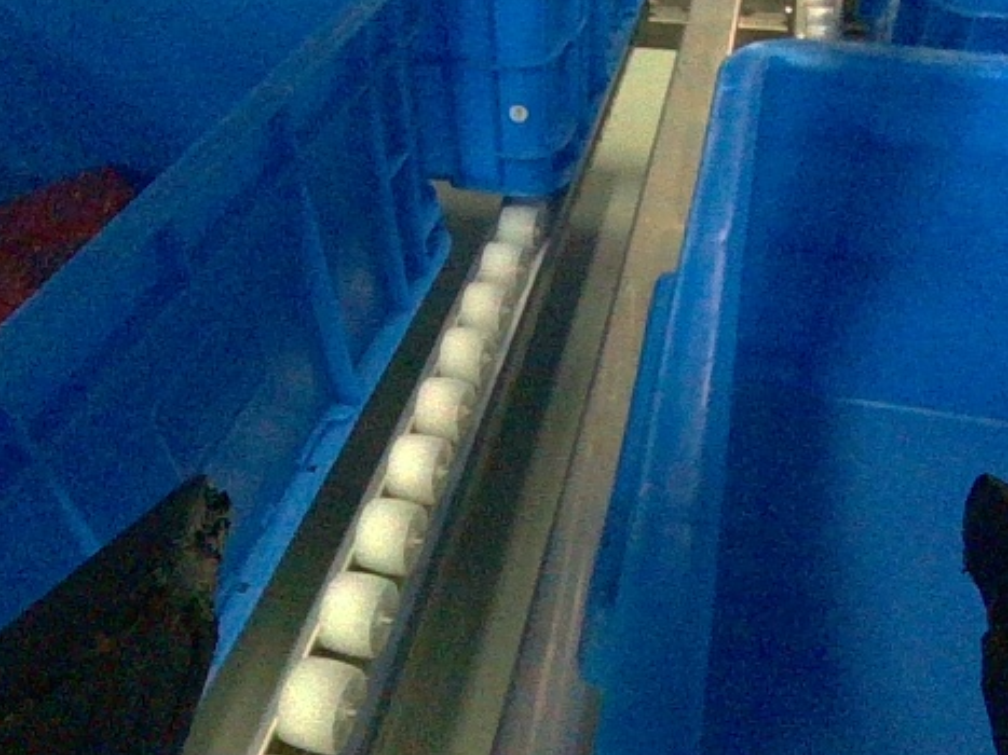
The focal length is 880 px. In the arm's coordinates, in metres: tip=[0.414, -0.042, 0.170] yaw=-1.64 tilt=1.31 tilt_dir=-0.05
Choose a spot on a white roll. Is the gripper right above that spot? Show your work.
White roll: pixel (324, 691)
Where the gripper would land: (600, 694)
Offset right in the picture ≈ -0.096 m
Offset up in the picture ≈ 0.072 m
Picture right, in the arm's axes = (cos(yaw), sin(yaw)) = (cos(-1.64), sin(-1.64)) = (-0.069, -0.998)
Picture up, in the arm's axes = (-sin(yaw), cos(yaw)) = (0.998, -0.069)
Move = offset right · picture right + offset up · picture up = -0.096 · (-0.069, -0.998) + 0.072 · (0.998, -0.069) = (0.078, 0.091) m
Goal = tip + move = (0.414, -0.042) + (0.078, 0.091) = (0.492, 0.049) m
Distance to move = √(0.078² + 0.091²) = 0.120 m
Lined up (within 0.02 m)? 0.120 ≥ 0.02, so no
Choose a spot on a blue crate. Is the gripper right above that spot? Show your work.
Blue crate: pixel (929, 287)
Where the gripper would land: (600, 694)
Offset right in the picture ≈ 0.140 m
Offset up in the picture ≈ 0.189 m
Picture right, in the arm's axes = (cos(yaw), sin(yaw)) = (cos(-1.64), sin(-1.64)) = (-0.069, -0.998)
Picture up, in the arm's axes = (-sin(yaw), cos(yaw)) = (0.998, -0.069)
Move = offset right · picture right + offset up · picture up = 0.140 · (-0.069, -0.998) + 0.189 · (0.998, -0.069) = (0.179, -0.153) m
Goal = tip + move = (0.414, -0.042) + (0.179, -0.153) = (0.593, -0.195) m
Distance to move = √(0.179² + (-0.153)²) = 0.235 m
Lined up (within 0.02 m)? 0.235 ≥ 0.02, so no
